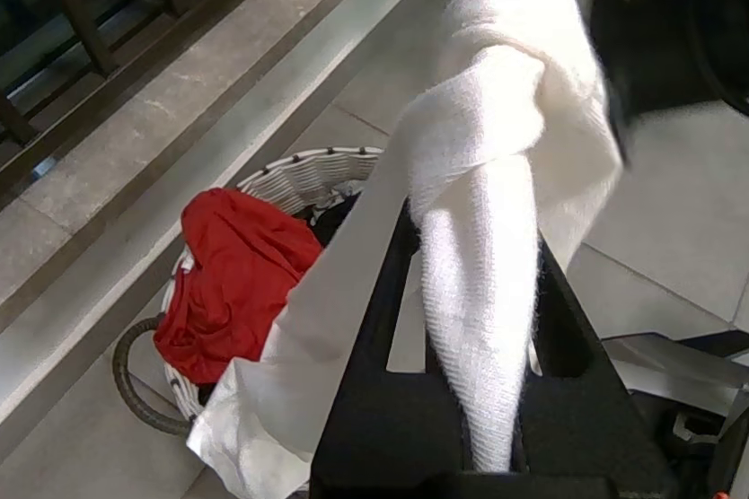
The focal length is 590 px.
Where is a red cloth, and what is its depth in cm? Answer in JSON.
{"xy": [233, 280], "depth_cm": 60.1}
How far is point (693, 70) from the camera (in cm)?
29.1
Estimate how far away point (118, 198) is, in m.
0.744
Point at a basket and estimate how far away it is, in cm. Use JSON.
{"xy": [301, 172], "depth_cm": 72.5}
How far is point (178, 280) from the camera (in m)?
0.626
